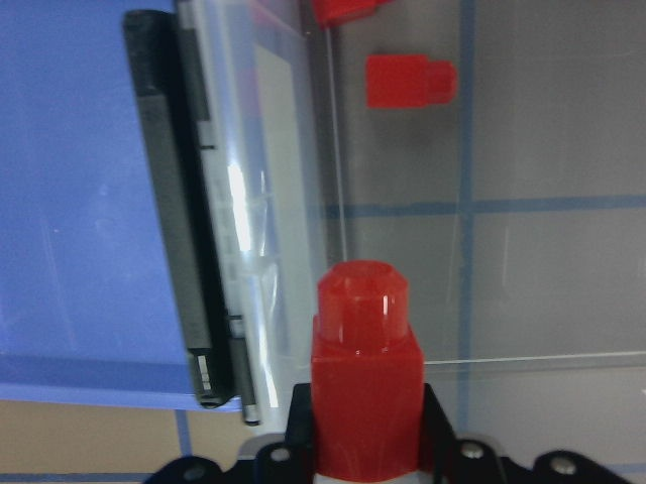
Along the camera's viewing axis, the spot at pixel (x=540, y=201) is 14 inches out.
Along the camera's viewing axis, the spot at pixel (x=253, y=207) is 8 inches out.
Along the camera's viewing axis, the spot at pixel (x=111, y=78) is 13 inches out.
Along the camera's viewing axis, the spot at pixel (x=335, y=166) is 13 inches out.
